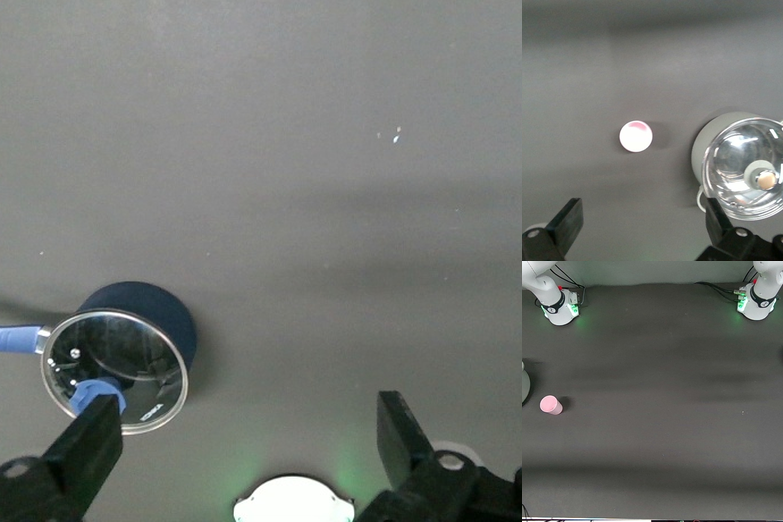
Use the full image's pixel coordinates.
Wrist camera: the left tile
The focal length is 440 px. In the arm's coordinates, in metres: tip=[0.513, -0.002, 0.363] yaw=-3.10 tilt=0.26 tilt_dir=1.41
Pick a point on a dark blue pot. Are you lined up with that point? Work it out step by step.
Dark blue pot: pixel (145, 313)
Spot straight below the gripper: (285, 201)
Error right in the image ≈ -0.162 m
Error up in the image ≈ -0.119 m
Image right, in the arm's axes = (cos(yaw), sin(yaw)) = (cos(-3.10), sin(-3.10)) = (-0.999, -0.042)
Image up, in the arm's axes = (-sin(yaw), cos(yaw)) = (0.042, -0.999)
Move = error right × image right + error up × image up = -0.162 × (-0.999, -0.042) + (-0.119) × (0.042, -0.999) = (0.157, 0.126) m
New position = tip + move = (0.513, -0.002) + (0.157, 0.126) = (0.670, 0.124) m
Length of the move = √(0.157² + 0.126²) = 0.201 m
Lined up (within 0.02 m)? 0.201 ≥ 0.02, so no
